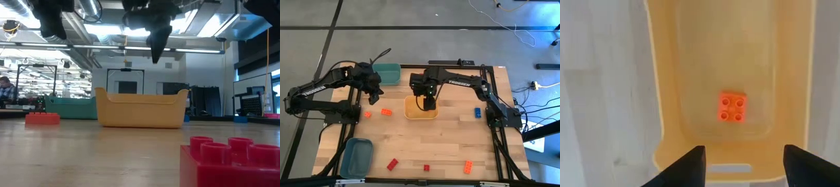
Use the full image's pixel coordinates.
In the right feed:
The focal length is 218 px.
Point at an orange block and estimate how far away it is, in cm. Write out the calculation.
Pixel: (732, 106)
Endpoints: (731, 122), (732, 92)
Size in the image = √((732 - 731)² + (122 - 92)²) = 30 px
Actual size ≈ 3.5 cm
Depth = focal length · actual size / size in the image = 218 · 3.5 / 30 = 25.4 cm
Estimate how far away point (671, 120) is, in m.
0.245
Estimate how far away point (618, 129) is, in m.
0.290
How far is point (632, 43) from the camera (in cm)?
25.8
